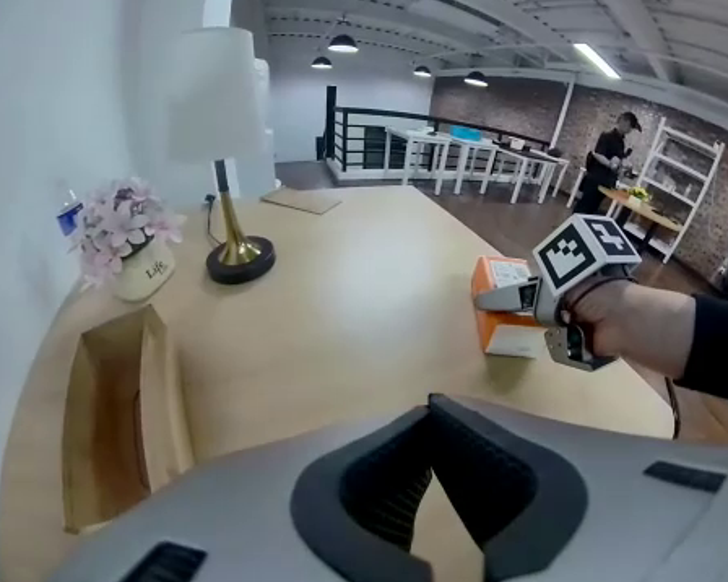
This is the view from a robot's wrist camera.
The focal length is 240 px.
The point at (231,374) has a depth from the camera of 29.1cm.
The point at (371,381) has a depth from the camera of 28.4cm.
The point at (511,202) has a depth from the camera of 302.6cm.
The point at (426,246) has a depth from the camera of 51.5cm.
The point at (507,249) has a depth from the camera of 201.1cm.
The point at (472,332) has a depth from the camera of 33.1cm.
